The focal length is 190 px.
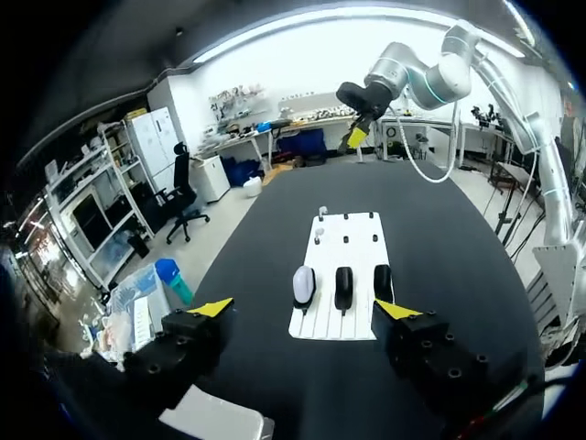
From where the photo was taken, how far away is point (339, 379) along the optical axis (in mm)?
196

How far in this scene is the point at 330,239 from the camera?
404 mm

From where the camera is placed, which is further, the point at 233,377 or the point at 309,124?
the point at 309,124

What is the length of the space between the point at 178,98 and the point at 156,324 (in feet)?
12.385

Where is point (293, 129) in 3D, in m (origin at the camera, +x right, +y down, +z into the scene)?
(-0.199, -1.527, 2.641)

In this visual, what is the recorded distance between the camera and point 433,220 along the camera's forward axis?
0.391 metres

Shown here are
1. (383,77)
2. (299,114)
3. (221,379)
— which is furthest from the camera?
(299,114)

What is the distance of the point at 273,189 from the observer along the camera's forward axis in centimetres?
69.3

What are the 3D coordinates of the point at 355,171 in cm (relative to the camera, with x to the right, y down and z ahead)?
(18.1, -21.7, 67.6)

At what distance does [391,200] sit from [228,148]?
3.372m

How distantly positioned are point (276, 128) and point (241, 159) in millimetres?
1061

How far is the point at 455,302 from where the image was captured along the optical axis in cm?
23.2

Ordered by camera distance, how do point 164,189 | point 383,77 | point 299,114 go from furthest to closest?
1. point 299,114
2. point 164,189
3. point 383,77

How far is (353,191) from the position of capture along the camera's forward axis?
22.14 inches

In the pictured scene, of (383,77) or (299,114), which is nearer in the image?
(383,77)

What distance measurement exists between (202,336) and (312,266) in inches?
11.73

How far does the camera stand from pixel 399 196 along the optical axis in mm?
495

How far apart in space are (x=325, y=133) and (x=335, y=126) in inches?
7.62

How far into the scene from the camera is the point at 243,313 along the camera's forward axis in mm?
308

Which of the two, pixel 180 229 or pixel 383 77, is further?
pixel 180 229

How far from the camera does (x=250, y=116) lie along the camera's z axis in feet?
9.376

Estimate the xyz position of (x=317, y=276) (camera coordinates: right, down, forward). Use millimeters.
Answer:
(19, 81, 335)

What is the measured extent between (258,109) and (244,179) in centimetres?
127.1
